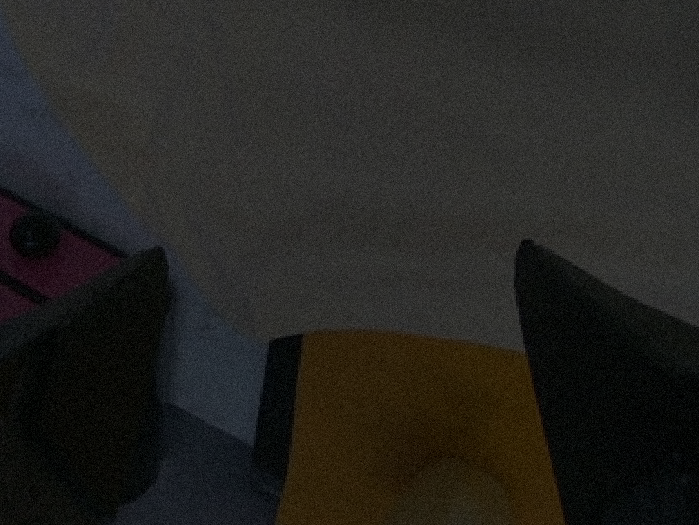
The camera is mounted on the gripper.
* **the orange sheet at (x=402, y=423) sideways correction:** right by 3.6 cm
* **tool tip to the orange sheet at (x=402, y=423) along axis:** 5.1 cm
